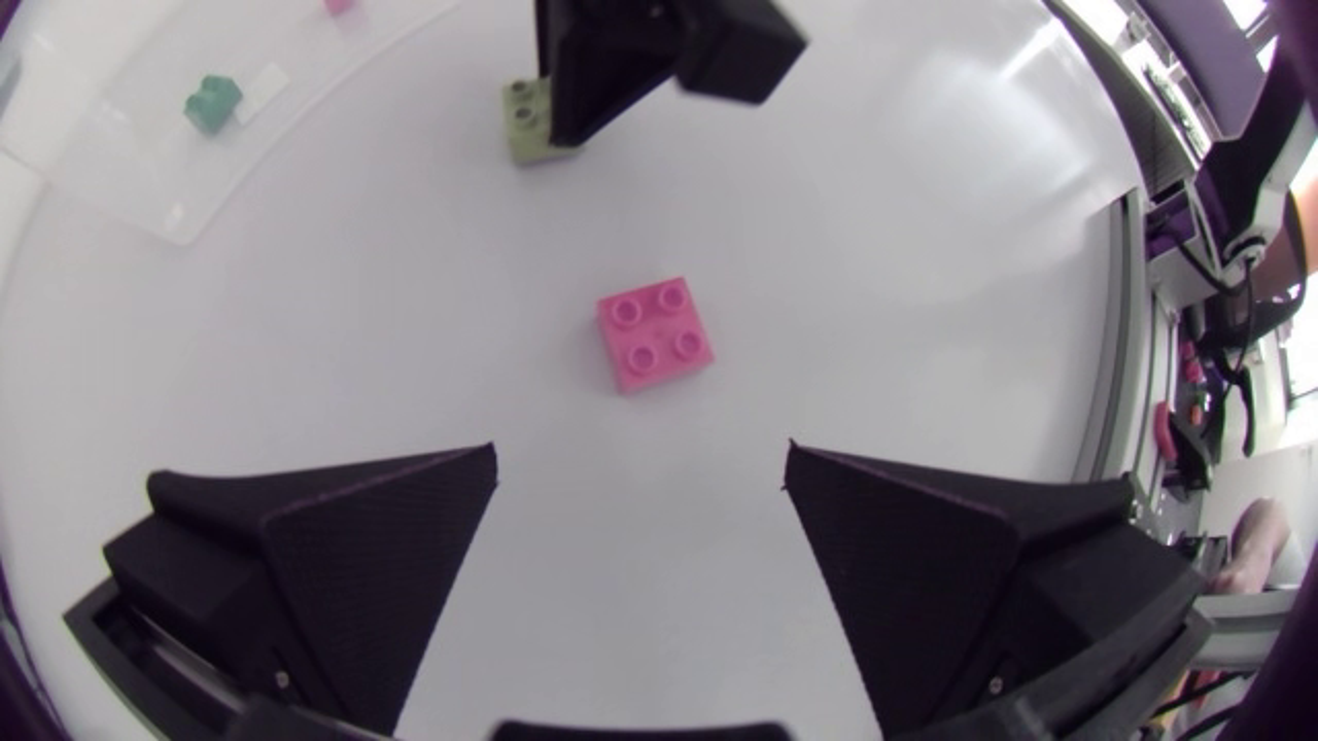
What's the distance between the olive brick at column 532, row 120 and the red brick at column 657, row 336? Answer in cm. about 10.0 cm
